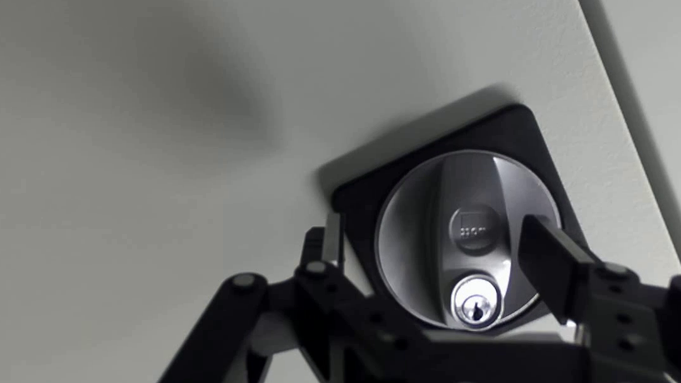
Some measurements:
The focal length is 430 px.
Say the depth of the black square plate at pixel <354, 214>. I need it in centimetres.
17.5 centimetres
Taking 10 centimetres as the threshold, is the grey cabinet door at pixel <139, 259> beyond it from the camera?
Yes
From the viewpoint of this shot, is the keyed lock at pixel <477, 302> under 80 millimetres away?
No
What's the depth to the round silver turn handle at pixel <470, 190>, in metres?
0.164 metres
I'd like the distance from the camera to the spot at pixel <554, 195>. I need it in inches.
6.7 inches
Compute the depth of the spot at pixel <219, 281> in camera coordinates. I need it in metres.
0.183 metres
